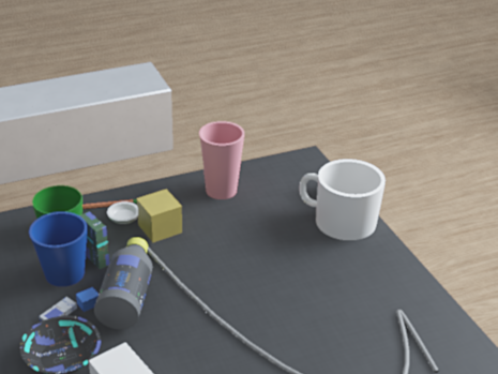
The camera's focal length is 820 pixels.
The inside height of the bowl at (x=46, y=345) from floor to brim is 23 millimeters.
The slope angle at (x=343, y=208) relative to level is 88°.
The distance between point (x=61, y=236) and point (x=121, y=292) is 169 millimeters.
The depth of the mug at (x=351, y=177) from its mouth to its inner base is 81 millimeters.
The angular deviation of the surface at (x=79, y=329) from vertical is 39°.
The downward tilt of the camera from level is 35°.
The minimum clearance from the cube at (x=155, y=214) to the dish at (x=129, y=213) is 6 millimeters.
